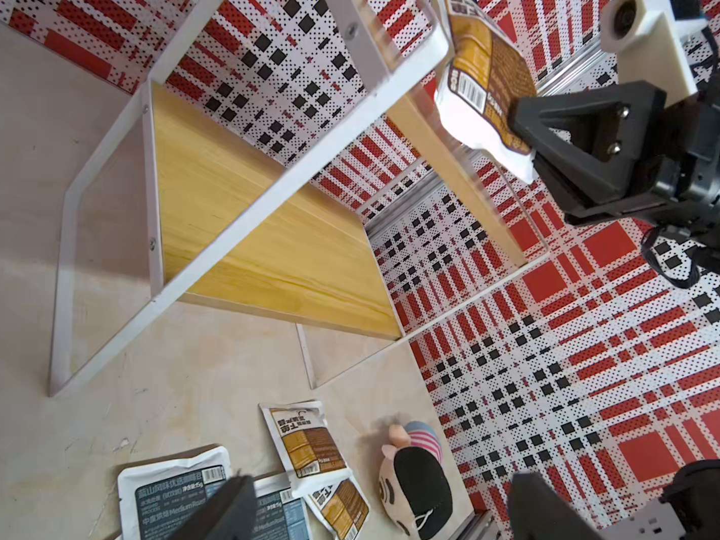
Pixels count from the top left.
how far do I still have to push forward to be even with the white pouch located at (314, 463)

~20.5 cm

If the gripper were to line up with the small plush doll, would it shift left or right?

right

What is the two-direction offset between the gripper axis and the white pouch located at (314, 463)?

left by 7.7 cm, down by 24.4 cm

